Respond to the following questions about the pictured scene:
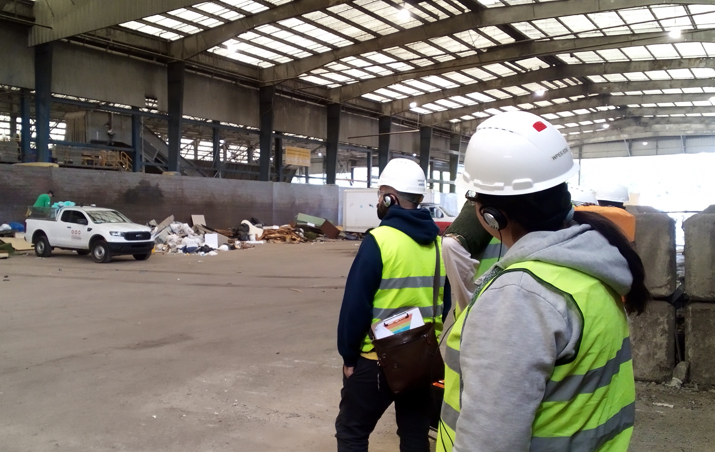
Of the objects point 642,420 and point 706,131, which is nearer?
point 642,420

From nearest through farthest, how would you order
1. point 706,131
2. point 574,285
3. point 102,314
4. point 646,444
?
1. point 574,285
2. point 646,444
3. point 102,314
4. point 706,131

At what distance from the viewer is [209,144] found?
119 ft

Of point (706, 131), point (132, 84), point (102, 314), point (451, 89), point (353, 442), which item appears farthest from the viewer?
point (706, 131)

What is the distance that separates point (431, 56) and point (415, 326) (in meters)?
22.2

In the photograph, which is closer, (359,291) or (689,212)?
(359,291)

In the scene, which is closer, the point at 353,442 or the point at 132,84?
the point at 353,442

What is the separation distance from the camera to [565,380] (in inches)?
48.7

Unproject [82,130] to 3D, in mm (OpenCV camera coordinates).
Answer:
(-11540, -4017, 21219)

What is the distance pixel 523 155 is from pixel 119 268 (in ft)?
46.4

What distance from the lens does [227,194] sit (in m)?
24.2

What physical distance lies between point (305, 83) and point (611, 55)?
14.7 m

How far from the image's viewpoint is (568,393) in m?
1.23

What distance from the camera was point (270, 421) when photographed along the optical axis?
14.2 ft

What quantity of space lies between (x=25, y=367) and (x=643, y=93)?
32700mm

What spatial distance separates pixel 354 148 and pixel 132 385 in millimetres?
28123

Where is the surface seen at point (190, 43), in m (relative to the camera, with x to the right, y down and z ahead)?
(-6.82, -7.47, 20.64)

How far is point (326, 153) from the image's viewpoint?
31078mm

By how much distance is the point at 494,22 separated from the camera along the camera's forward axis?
18219 millimetres

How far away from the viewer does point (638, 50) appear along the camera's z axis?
70.5 feet

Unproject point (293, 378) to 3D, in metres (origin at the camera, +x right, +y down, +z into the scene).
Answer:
(-0.68, 1.64, 5.44)

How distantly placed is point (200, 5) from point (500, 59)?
12.4 metres

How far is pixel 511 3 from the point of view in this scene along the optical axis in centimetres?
1769
